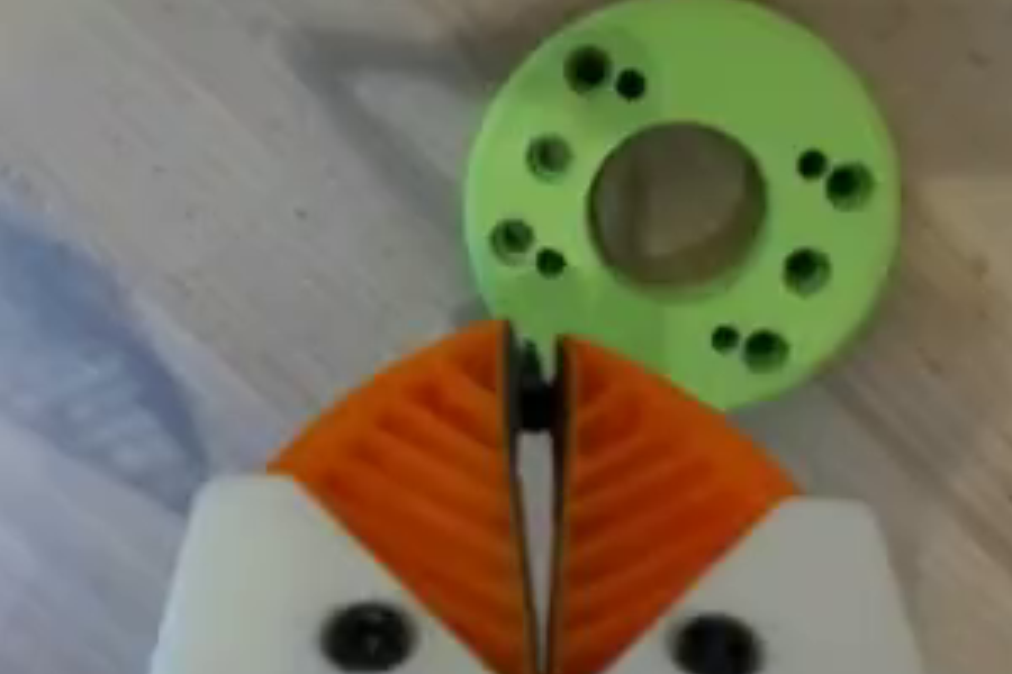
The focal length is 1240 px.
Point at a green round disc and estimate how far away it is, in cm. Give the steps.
Pixel: (686, 58)
Edges: (484, 124), (892, 255)
Size in pixels = √((892 − 484)² + (255 − 124)²) = 429 px
Real size ≈ 8.7 cm
Depth = focal length × real size ÷ size in pixels = 1240 × 8.7 ÷ 429 = 25.1 cm
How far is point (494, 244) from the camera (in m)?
0.259
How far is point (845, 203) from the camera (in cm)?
25.2
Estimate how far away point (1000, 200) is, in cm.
26.6
